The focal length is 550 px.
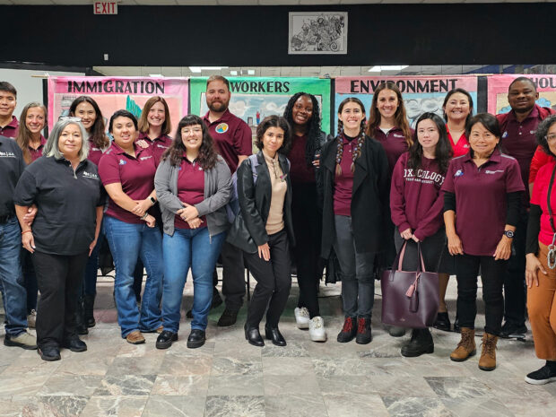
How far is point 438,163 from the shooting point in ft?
11.6

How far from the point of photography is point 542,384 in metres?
3.08

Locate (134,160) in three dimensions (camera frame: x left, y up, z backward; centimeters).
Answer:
(96, 32, -367)

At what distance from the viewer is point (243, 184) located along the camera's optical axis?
352cm

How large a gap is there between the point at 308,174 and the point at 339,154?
0.36 meters

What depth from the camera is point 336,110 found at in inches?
220

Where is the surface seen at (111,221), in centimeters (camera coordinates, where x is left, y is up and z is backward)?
(109, -8, -361)

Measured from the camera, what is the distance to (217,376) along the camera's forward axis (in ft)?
10.2

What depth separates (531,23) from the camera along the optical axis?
24.1ft

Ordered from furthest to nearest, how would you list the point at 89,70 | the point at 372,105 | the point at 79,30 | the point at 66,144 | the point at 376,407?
the point at 79,30 → the point at 89,70 → the point at 372,105 → the point at 66,144 → the point at 376,407

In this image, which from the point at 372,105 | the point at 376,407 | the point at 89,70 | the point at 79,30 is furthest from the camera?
the point at 79,30

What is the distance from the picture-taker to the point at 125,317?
3.77m

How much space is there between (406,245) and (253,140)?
2.32 m

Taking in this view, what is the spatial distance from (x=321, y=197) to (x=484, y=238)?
3.72 ft

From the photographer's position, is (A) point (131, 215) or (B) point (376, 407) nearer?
(B) point (376, 407)

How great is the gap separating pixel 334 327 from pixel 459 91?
1.91 metres

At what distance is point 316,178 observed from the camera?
12.9 feet

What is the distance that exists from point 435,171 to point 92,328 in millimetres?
2661

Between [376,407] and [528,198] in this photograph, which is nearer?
[376,407]

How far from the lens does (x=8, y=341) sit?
3.59m

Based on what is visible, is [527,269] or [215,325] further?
[215,325]

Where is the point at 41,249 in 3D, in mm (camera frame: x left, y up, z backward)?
(1404, -245, -3246)

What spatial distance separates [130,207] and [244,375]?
127cm
